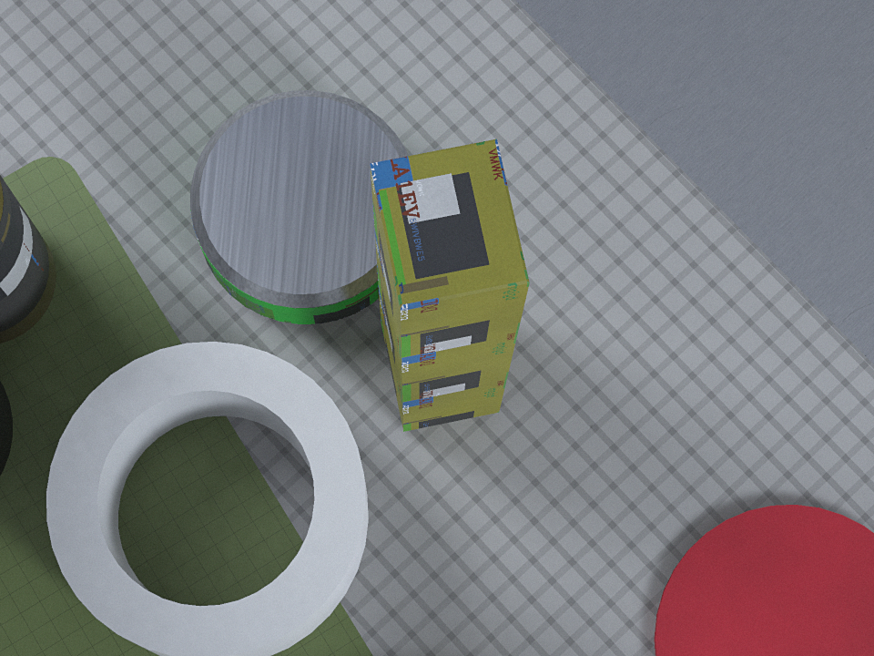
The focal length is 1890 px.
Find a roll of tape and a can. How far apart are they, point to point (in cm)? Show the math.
Roll of tape: pixel (167, 405), depth ~ 67.9 cm
Can: pixel (293, 205), depth ~ 70.1 cm
Gap across the image ~ 8.6 cm
Depth gap = 70.1 - 67.9 = 2.2 cm
Total distance = sqrt(gap across the image**2 + depth gap**2) = sqrt(8.6**2 + 2.2**2) = 8.9 cm
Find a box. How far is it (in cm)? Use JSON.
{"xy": [448, 281], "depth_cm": 53.1}
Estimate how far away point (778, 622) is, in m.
0.70
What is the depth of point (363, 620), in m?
0.70
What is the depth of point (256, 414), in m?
0.70
